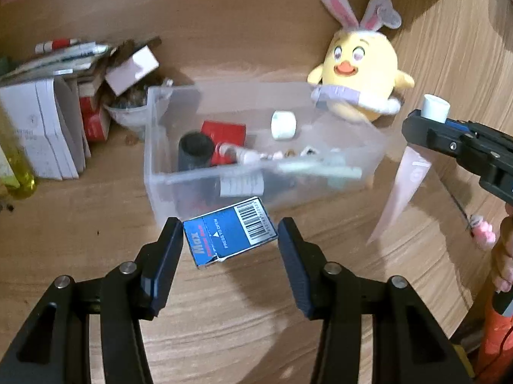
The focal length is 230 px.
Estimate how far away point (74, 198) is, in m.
0.230
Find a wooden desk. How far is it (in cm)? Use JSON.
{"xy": [79, 223], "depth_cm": 20.8}
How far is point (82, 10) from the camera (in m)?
0.244
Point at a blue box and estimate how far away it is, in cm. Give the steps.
Location: (227, 234)
Opposite edges: (188, 246), (269, 218)
Size in pixels = √((269 − 188)² + (246 − 218)²) = 86 px
True size ≈ 4.7 cm
Depth = focal length × true size / size in pixels = 230 × 4.7 / 86 = 12.6 cm
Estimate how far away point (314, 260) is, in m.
0.082
